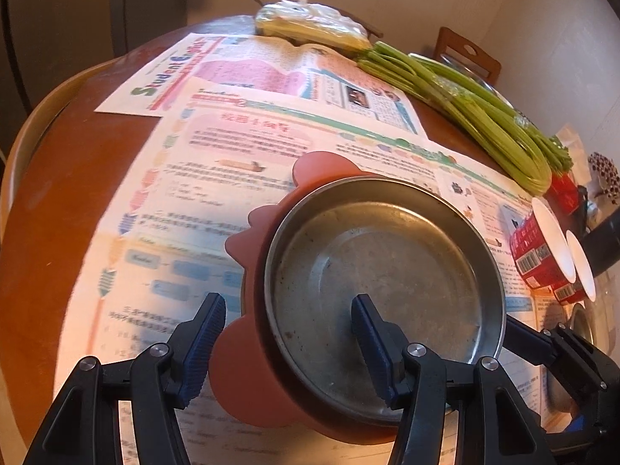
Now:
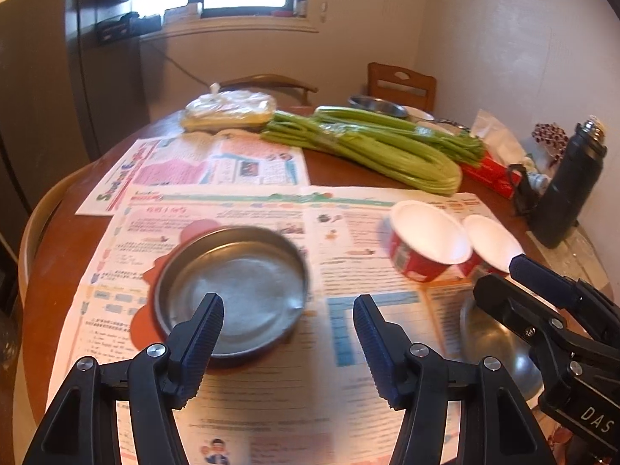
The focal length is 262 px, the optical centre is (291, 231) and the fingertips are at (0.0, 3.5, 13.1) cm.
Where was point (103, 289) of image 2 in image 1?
[145, 247]
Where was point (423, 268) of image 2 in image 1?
[544, 277]
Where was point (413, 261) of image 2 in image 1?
[541, 268]
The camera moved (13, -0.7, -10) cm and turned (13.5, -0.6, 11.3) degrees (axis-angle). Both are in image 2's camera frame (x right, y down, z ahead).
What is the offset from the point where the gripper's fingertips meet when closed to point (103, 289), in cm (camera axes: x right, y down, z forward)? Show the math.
In image 1: (145, 247)
Lens distortion: too large to triangulate
Depth ≈ 23.1 cm
Right of the camera ≈ -20.8 cm
Down from the camera ≈ 6.5 cm
From the fingertips = (right, down, depth) − fingertips = (-20.8, 6.5, 23.1) − (0.0, 3.5, 13.1) = (-20.8, 3.0, 10.0) cm
Would closing now pinch that exact spot? no
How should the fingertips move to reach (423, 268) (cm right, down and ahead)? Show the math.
In image 1: (544, 277)
Lens distortion: too large to triangulate
Depth ≈ 25.5 cm
Right of the camera ≈ 14.2 cm
Down from the camera ≈ 4.1 cm
From the fingertips = (right, down, depth) − fingertips = (14.2, 4.1, 25.5) − (0.0, 3.5, 13.1) = (14.2, 0.6, 12.4) cm
Would closing now pinch that exact spot? no
